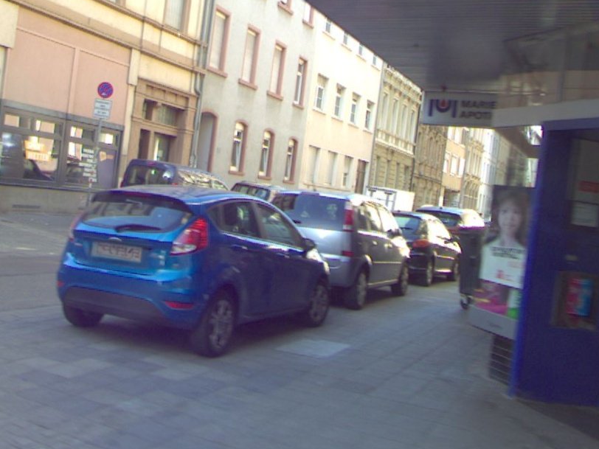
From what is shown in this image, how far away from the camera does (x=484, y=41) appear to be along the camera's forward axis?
23.1 feet

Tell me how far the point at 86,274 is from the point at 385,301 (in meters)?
6.70

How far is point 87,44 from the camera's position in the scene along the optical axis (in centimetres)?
1876

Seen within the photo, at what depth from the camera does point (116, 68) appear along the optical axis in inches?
793

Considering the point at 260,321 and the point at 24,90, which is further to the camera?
the point at 24,90

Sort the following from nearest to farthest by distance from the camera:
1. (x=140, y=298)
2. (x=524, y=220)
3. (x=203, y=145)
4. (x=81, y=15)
(x=140, y=298) < (x=524, y=220) < (x=81, y=15) < (x=203, y=145)

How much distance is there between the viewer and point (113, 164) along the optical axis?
20694 mm

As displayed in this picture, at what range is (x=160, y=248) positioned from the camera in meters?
6.15

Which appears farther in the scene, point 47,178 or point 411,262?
point 47,178

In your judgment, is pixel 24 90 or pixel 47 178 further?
pixel 47 178

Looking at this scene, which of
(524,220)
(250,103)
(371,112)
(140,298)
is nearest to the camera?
(140,298)

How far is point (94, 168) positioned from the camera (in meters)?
19.9

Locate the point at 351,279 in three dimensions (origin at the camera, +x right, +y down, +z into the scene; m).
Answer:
(0.67, 0.71, 10.29)

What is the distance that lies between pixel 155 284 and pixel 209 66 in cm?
1981

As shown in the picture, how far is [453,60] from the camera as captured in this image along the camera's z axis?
26.5ft

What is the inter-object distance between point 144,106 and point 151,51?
1865 millimetres

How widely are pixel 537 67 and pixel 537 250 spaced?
229 cm

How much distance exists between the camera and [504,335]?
263 inches

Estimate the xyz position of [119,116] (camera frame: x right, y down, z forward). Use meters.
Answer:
(-5.23, -3.04, 20.57)

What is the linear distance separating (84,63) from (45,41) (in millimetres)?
1646

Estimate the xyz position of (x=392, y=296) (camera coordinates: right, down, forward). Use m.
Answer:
(1.53, 1.18, 12.99)

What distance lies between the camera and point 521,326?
6335 millimetres

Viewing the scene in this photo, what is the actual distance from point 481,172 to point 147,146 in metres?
62.0
